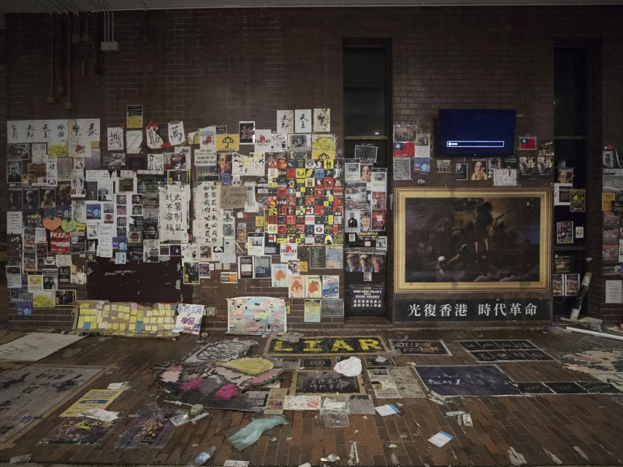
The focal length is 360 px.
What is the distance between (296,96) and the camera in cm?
558

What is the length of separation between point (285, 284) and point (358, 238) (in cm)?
143

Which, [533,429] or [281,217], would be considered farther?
[281,217]

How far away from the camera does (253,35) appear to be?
558 cm

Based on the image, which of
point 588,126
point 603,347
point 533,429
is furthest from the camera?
point 588,126

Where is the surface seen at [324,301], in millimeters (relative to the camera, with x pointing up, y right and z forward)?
(-1076, 201, 5676)

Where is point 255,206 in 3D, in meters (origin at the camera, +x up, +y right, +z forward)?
(0.42, -0.89, 5.64)

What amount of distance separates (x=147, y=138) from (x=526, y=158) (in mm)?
6007

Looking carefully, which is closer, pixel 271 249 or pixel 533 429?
pixel 533 429

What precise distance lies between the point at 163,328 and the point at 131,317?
0.54 m

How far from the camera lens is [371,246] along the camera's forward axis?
19.5 feet

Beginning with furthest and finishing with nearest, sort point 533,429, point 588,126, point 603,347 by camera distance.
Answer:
point 588,126
point 603,347
point 533,429

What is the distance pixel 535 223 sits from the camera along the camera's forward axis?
5839 mm

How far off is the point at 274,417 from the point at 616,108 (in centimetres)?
682

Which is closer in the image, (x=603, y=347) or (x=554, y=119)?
(x=603, y=347)

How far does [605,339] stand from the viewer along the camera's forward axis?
5407 mm

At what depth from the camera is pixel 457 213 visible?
5.76m

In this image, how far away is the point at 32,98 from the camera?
5.65 meters

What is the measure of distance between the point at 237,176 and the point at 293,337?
103 inches

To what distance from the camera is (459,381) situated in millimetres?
4088

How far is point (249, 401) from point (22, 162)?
5.35 m

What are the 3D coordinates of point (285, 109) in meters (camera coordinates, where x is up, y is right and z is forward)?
(1.93, -0.40, 5.59)

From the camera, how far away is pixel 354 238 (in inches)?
234
